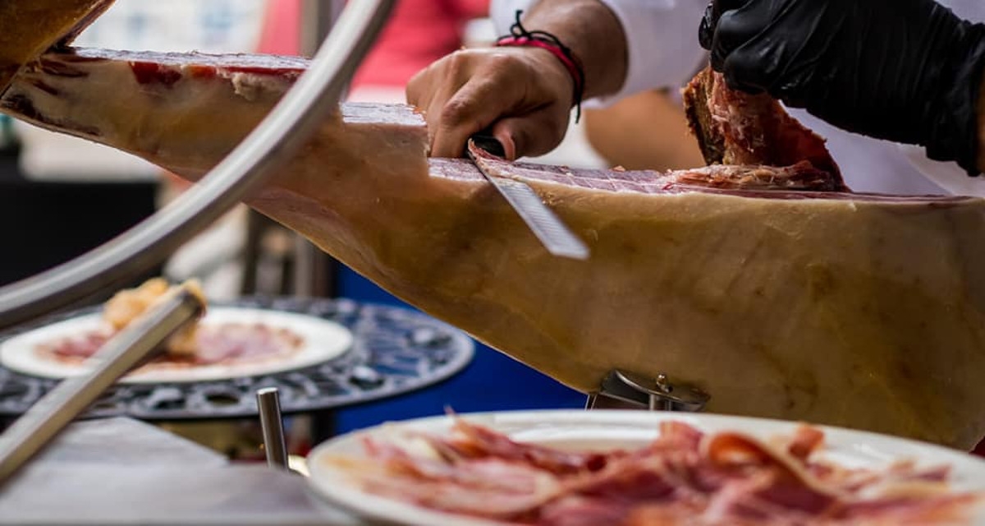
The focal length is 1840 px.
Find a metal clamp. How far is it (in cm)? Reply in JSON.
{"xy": [647, 393], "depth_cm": 111.5}
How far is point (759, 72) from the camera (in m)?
1.14
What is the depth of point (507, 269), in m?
1.11
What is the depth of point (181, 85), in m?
1.10
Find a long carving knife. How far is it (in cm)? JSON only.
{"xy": [528, 203], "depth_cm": 105.3}
